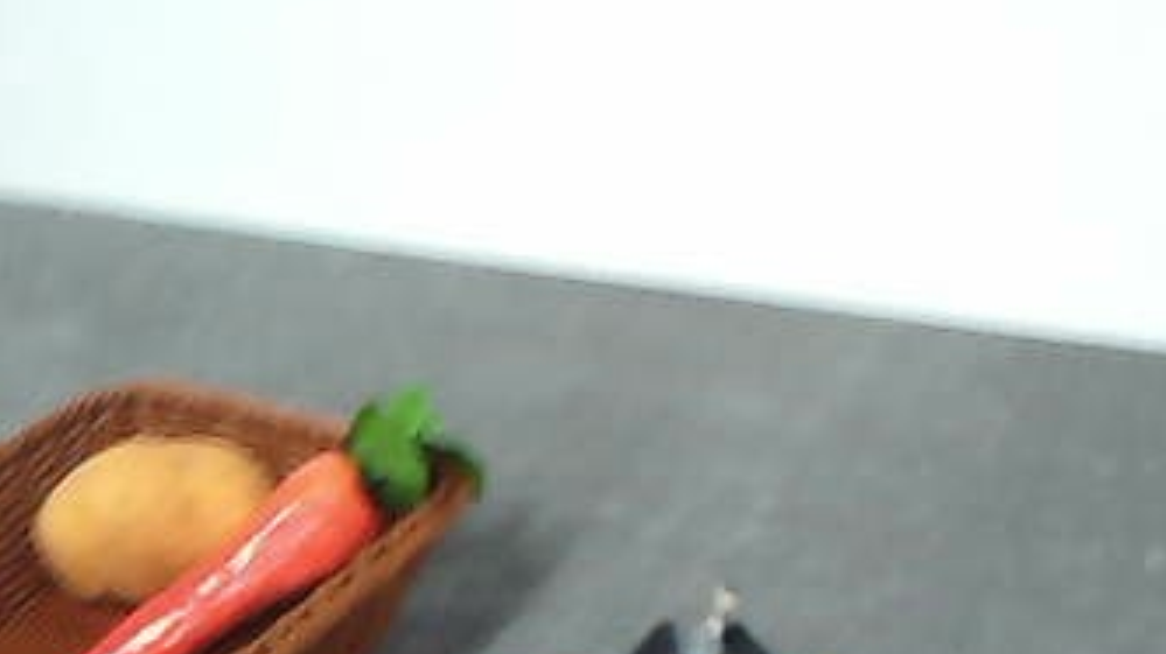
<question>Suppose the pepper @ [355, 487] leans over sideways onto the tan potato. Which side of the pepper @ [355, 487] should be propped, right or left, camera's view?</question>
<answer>left</answer>
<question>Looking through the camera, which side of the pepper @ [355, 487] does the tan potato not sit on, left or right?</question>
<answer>right</answer>
